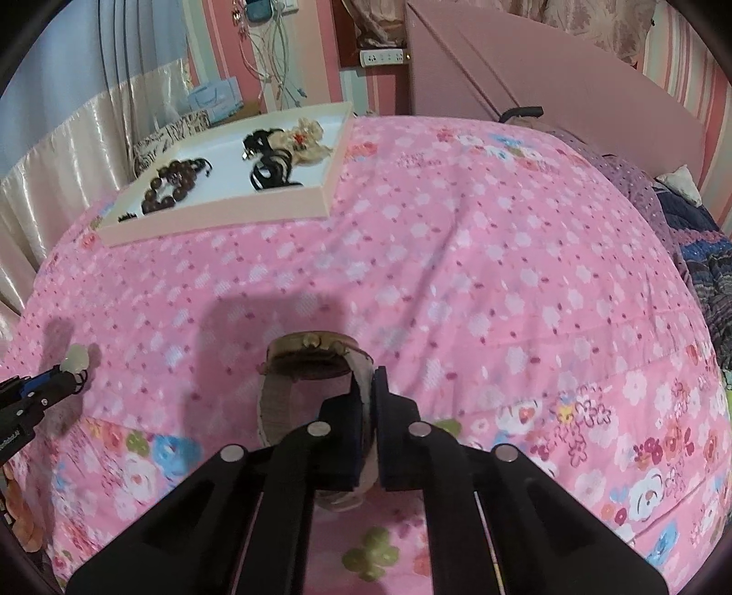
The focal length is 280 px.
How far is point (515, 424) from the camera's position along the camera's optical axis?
122mm

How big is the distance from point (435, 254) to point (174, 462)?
22.0cm

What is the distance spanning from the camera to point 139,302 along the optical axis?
0.641 ft

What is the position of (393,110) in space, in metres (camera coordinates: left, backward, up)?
(-0.098, -0.881, 0.712)

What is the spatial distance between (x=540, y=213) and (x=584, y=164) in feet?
0.71

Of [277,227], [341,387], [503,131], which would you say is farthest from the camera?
[503,131]

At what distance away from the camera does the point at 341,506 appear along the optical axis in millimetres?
90

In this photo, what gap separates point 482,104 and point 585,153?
0.37 meters

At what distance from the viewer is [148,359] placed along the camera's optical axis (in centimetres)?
16.1

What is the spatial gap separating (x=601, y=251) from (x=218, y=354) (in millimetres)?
312

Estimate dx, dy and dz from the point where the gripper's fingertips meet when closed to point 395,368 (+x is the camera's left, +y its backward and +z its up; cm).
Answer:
(-1.4, -2.0, 0.0)

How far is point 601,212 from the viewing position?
213 mm

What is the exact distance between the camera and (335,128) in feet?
1.14

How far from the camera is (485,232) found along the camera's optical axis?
199 mm

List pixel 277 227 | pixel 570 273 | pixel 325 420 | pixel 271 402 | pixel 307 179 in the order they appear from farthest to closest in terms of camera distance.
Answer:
pixel 307 179
pixel 277 227
pixel 570 273
pixel 271 402
pixel 325 420

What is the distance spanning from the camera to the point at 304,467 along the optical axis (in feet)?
0.20

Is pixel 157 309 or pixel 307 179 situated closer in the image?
pixel 157 309

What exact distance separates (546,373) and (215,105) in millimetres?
1057

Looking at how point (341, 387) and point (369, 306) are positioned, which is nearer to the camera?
point (341, 387)

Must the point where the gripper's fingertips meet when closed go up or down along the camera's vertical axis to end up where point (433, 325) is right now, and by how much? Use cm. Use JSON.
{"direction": "up", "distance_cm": 2.2}

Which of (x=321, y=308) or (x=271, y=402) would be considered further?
(x=321, y=308)

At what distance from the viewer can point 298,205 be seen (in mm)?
219

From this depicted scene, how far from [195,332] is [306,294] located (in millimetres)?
87

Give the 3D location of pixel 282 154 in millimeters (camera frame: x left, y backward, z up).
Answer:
(77, -223, 132)

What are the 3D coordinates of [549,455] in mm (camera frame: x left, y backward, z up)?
(-96, -109, -82)

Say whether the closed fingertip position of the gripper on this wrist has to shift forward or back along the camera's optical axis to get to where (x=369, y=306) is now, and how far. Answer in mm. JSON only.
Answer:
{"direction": "forward", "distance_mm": 45}

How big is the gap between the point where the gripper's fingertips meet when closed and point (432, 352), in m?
0.04
